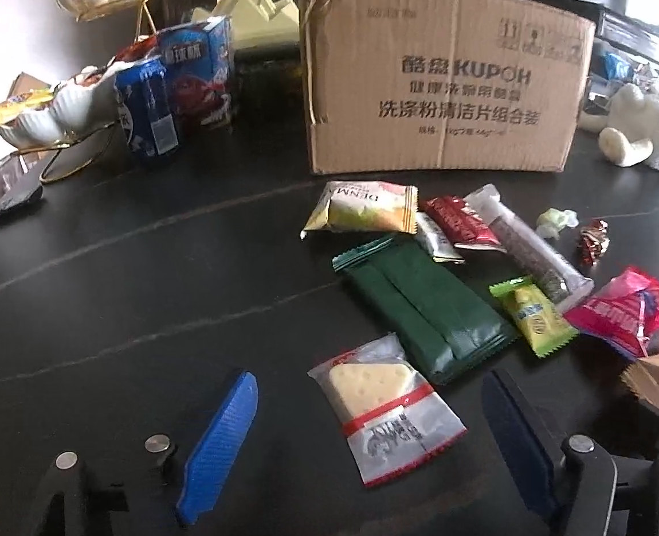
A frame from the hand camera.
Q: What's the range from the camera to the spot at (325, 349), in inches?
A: Approximately 6.4 in.
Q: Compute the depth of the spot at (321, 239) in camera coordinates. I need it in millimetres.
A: Approximately 221 mm.
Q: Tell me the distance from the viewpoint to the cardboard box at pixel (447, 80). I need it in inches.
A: Approximately 8.6 in.
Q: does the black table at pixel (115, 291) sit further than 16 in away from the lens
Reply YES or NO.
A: NO.
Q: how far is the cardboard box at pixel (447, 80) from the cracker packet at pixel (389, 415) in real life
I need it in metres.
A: Approximately 0.221 m.
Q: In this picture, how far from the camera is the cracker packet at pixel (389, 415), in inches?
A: Approximately 5.0 in.
